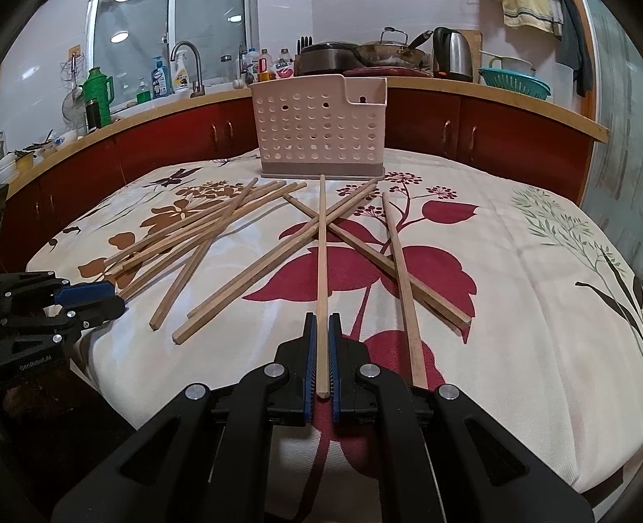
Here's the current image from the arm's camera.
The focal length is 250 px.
Input: Roughly how far is the point at (163, 130) from the point at (117, 313) in the actual scene? Give it in centimetres.
Output: I get 81.4 cm.
Input: Now find how far the point at (212, 368) is from the point at (186, 155). Give it in centimetres.
Output: Straight line: 89.4 cm.
Input: Depth to the point at (177, 319), please. Give it in centimetres.
Output: Roughly 14.8 cm from the viewpoint.
Input: 140 cm: is the point at (186, 155) farther than that from the camera?
Output: no
Input: Is distance camera to the point at (212, 368) smaller than 18 cm?
Output: yes
Input: Work out how far the point at (465, 181) is from the camera's viewpoint. Give it in centimetres.
Output: I'd say 33.4 cm.
Input: For this image, is the camera closer to the point at (117, 313) or not, when compared with the point at (163, 130)?
Output: yes
Input: Can you tell how far the point at (311, 246) is from the camera? Give it in centimetres.
Output: 20.5 cm or so.
